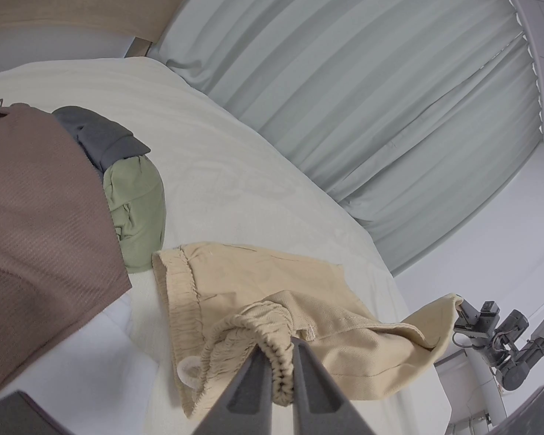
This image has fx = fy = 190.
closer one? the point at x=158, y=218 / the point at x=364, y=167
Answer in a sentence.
Of the point at x=158, y=218 and the point at x=364, y=167, the lower depth value goes to the point at x=158, y=218.
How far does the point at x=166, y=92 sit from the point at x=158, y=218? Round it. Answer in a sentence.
A string stretched from the point at x=158, y=218 to the point at x=166, y=92 would measure 59 centimetres.
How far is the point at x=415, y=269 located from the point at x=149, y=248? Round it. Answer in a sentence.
The actual distance between the point at x=415, y=269 and the point at x=149, y=248 is close to 233 centimetres.
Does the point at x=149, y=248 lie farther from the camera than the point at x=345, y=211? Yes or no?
no
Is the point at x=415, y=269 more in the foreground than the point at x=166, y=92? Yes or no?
no
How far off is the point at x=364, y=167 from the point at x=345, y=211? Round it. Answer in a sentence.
A straight line from the point at x=345, y=211 to the point at x=364, y=167 would be 36 centimetres long.
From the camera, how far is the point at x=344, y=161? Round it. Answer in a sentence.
The point at x=344, y=161 has a depth from the camera of 123 centimetres.
